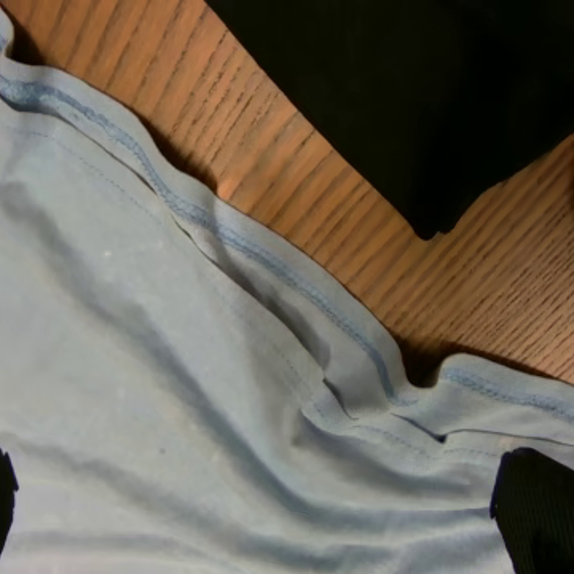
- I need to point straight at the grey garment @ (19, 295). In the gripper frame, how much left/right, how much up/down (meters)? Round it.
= left by 0.11, down by 0.03
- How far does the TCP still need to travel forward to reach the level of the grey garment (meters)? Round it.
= 0.14
